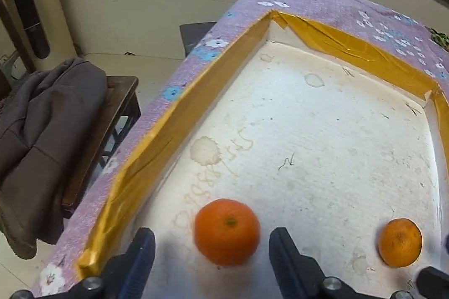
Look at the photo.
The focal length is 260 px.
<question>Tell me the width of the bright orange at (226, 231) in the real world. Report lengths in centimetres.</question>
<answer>3.5 cm</answer>
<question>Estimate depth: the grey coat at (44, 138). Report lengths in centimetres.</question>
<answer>47.0 cm</answer>
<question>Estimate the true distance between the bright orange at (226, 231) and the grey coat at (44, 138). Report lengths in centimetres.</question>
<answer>51.7 cm</answer>
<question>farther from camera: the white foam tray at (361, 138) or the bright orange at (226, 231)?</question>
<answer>the white foam tray</answer>
